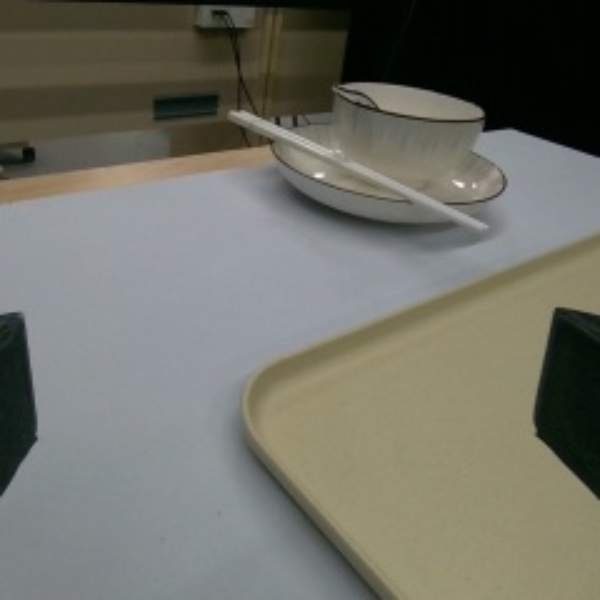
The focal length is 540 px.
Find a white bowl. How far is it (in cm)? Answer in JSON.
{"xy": [406, 128], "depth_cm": 37.2}
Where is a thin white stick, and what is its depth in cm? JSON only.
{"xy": [248, 118], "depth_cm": 43.7}
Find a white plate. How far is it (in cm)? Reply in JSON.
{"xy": [476, 181], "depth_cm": 42.8}
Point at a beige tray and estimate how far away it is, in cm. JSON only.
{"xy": [391, 431], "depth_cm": 21.6}
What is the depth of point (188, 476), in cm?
19.3
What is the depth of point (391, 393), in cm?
23.4
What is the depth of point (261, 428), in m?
0.21
